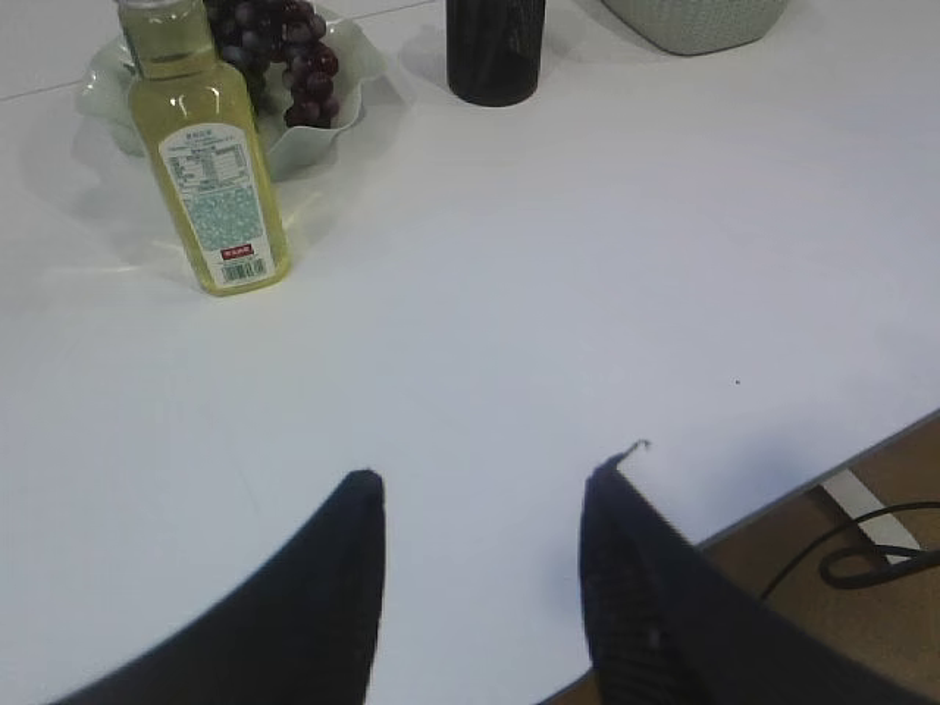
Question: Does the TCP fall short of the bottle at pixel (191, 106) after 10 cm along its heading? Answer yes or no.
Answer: yes

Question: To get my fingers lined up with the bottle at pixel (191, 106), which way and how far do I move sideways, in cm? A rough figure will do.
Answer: left 15 cm

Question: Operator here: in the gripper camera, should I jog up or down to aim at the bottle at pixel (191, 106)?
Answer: up

